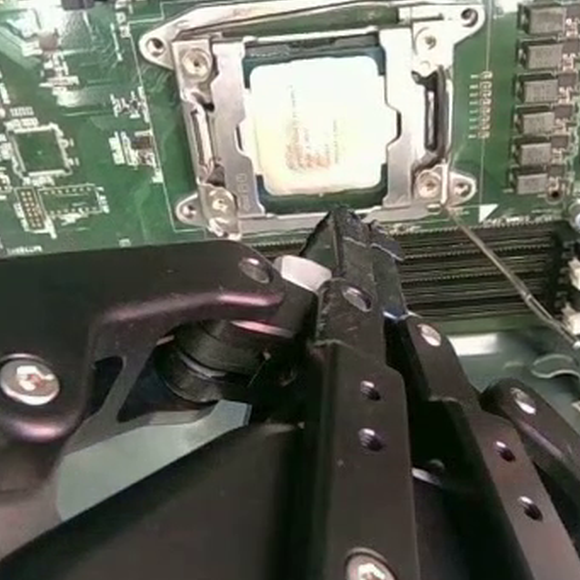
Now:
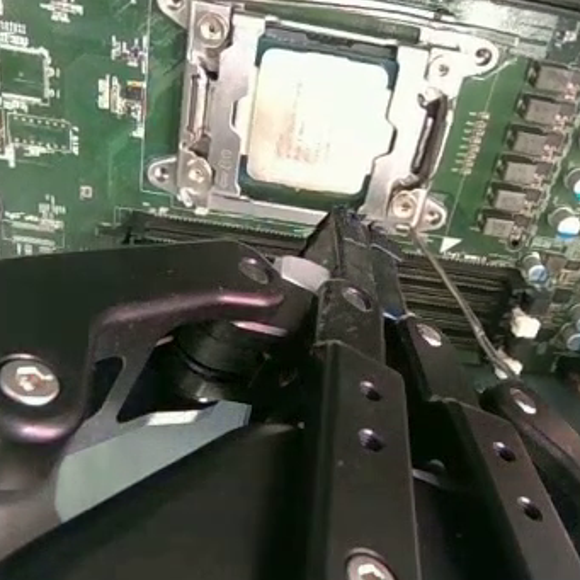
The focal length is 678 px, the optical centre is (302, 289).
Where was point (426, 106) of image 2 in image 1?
[422, 81]
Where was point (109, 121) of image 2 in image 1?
[128, 174]
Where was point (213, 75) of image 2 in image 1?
[210, 107]
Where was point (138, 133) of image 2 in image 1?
[157, 178]
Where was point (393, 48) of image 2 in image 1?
[375, 34]
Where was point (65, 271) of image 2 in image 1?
on the gripper
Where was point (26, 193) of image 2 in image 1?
hidden
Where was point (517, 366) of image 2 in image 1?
out of view
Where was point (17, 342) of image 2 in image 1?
on the gripper
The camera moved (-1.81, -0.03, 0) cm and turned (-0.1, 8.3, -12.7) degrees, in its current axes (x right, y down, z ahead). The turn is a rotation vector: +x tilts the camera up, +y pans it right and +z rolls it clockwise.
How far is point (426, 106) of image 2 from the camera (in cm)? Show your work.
In image 1: (422, 81)
Lens distortion: small
With the camera's turn undone = (422, 81) rotated by (0.1, -8.3, 12.7) degrees = (365, 104)
Disparity in x = 365 − 426 = -61 px
Pixels from centre = 365 − 302 = 63 px
Depth = (focal length × move right − pixels from centre × move ahead) / disparity = (678 × (-1.81) − 63 × 0) / (-61) = (-1227.18 − 0) / (-61) = -1227.18 / (-61) = 20.1 cm
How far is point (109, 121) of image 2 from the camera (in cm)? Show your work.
In image 1: (128, 174)
Lens distortion: small
With the camera's turn undone = (128, 174) rotated by (0.1, -8.3, 12.7) degrees = (51, 119)
Disparity in x = 51 − 109 = -58 px
Pixels from centre = 51 − 302 = -251 px
Depth = (focal length × move right − pixels from centre × move ahead) / disparity = (678 × (-1.81) − (-251) × 0) / (-58) = (-1227.18 − 0) / (-58) = -1227.18 / (-58) = 21.2 cm
